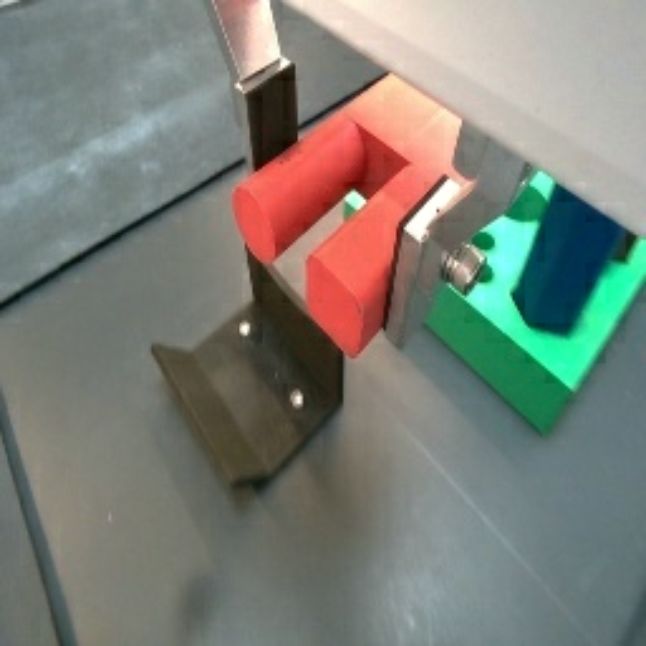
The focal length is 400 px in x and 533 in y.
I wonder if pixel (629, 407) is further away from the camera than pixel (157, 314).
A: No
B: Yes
A
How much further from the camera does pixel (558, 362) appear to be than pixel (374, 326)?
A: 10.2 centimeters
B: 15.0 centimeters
B
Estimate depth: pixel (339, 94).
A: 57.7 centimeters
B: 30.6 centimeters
A
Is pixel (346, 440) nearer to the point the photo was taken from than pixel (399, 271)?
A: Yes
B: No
B
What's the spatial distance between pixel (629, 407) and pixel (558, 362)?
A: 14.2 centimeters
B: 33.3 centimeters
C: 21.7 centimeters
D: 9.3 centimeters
D
